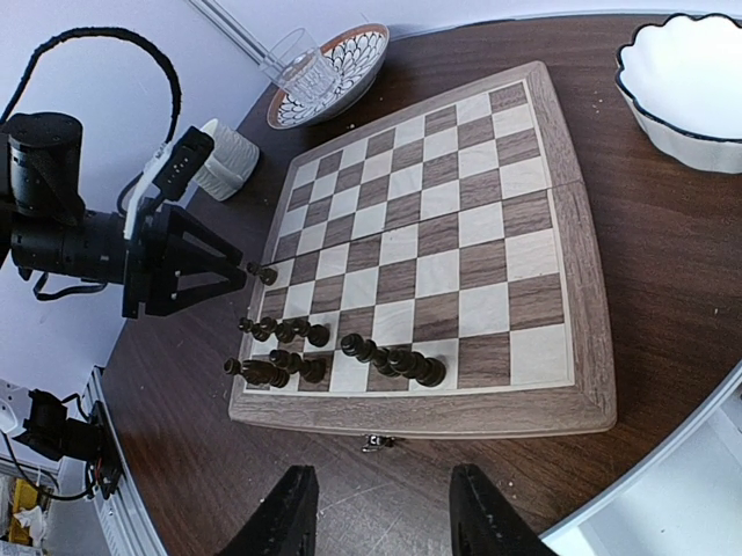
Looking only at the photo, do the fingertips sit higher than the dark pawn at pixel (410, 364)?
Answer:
No
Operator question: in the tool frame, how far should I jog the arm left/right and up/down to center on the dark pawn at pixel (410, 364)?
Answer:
Right by 0.6 inches, down by 1.4 inches
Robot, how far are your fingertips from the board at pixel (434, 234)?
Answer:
7.6 inches
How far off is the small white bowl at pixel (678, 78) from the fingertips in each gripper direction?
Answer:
Right by 8.9 inches, up by 5.5 inches, forward by 7.5 inches
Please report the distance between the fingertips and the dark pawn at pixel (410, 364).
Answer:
4.3 inches
